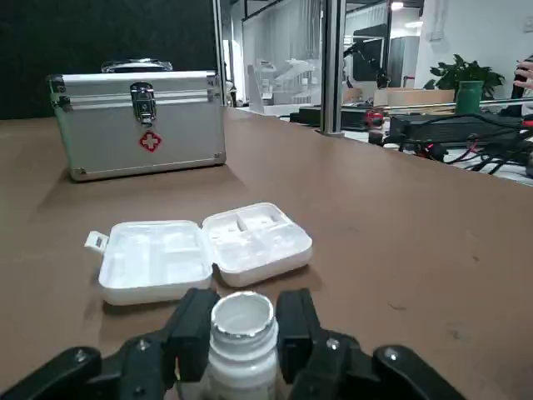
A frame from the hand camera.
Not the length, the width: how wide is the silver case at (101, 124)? Looks like 24.5 cm.
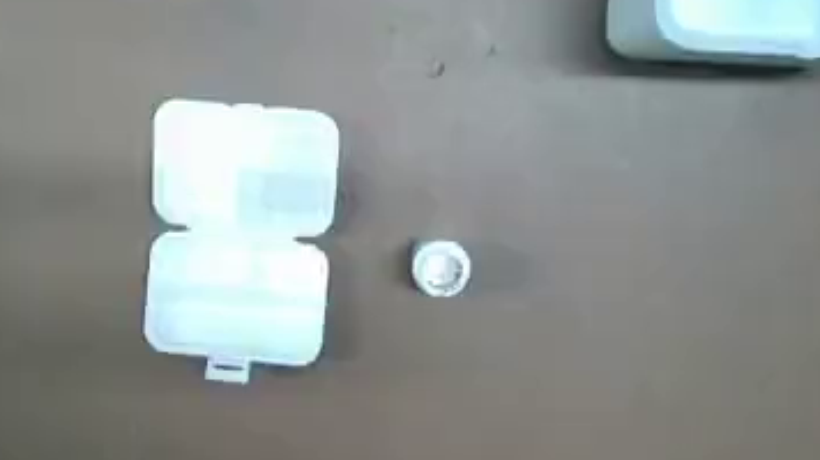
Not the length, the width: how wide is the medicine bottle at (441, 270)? Looks like 3.5 cm.
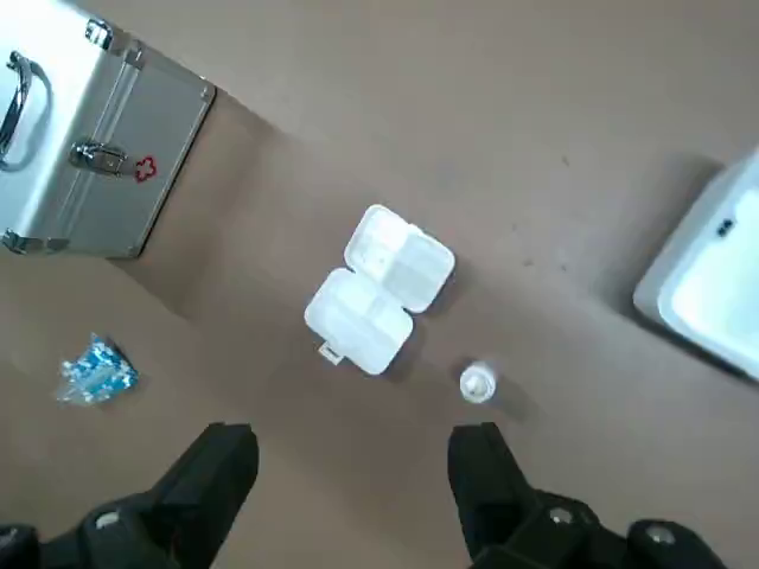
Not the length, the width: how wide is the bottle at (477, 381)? Looks like 3.4 cm.
